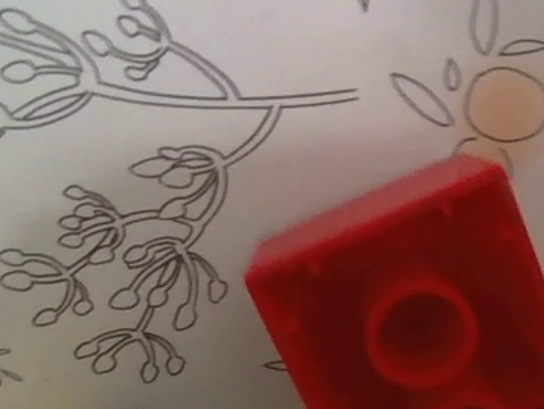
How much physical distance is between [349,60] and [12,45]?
47mm

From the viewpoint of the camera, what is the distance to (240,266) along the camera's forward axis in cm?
9.0

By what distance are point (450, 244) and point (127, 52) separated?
5.2 cm

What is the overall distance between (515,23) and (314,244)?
0.044m

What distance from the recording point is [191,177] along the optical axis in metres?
0.089

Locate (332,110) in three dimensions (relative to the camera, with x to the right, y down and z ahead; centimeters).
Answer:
(0.9, -1.4, 8.6)

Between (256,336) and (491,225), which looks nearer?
(491,225)

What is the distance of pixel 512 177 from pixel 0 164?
2.93 inches

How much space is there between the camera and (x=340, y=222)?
0.256 feet

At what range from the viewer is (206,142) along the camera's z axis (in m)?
0.088

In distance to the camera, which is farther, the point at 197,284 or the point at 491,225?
the point at 197,284

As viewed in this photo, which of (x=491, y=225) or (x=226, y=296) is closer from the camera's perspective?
(x=491, y=225)

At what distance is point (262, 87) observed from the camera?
0.086 metres

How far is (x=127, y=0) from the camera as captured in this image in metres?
0.086

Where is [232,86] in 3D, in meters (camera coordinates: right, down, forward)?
(-0.005, -0.017, 0.086)

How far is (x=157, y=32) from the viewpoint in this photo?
86 mm

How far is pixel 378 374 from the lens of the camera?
7.5 cm

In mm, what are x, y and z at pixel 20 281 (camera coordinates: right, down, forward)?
(-37, 11, 93)

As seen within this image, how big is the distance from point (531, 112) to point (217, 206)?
48 mm

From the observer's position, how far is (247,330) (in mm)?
92

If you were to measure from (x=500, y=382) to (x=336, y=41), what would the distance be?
52 millimetres
